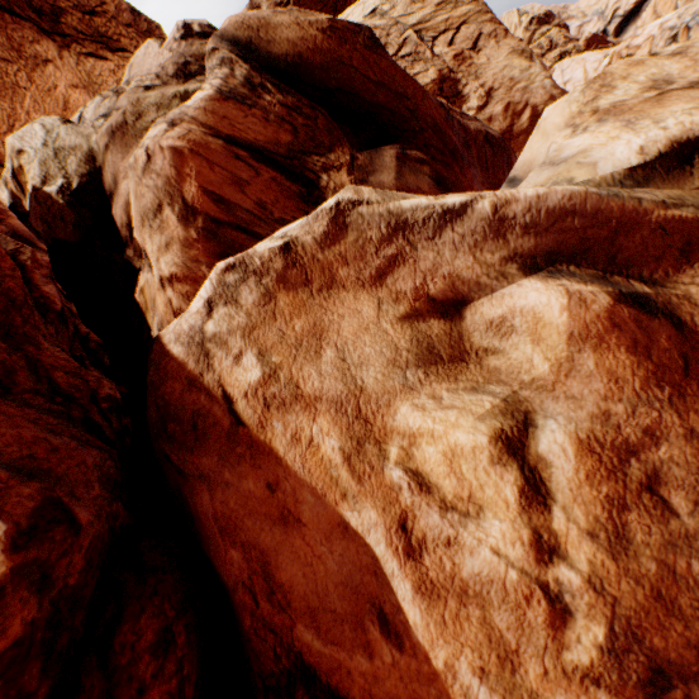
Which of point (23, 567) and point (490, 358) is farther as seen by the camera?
point (490, 358)

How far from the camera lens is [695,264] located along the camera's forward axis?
3964 mm

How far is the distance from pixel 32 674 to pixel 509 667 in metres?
4.13

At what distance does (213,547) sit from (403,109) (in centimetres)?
1074

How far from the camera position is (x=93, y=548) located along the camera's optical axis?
12.9 feet

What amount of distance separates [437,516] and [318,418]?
1.68 meters

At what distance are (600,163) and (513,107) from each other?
33.0 metres

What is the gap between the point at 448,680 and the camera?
4.31m

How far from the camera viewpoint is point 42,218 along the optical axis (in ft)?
35.8

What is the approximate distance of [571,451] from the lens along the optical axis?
4.14 m

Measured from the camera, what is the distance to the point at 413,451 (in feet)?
15.3

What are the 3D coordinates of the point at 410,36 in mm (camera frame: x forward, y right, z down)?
(33037, 5178, -26406)

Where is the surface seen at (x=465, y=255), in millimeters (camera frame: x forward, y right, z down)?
(4680, 1352, -1104)

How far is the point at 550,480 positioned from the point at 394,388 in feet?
6.16

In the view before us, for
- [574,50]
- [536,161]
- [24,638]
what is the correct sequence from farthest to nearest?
[574,50]
[536,161]
[24,638]

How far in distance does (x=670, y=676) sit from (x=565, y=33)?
94.4 meters

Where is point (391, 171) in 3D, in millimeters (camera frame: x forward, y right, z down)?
(9262, 989, -4146)

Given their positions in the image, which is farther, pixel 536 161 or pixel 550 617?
pixel 536 161

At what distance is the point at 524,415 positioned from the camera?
14.0ft

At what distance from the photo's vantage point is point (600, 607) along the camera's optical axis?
396 centimetres

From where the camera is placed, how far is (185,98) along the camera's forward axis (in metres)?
10.8

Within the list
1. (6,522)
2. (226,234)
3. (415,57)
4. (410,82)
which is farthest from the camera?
(415,57)

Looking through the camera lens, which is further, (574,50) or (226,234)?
(574,50)
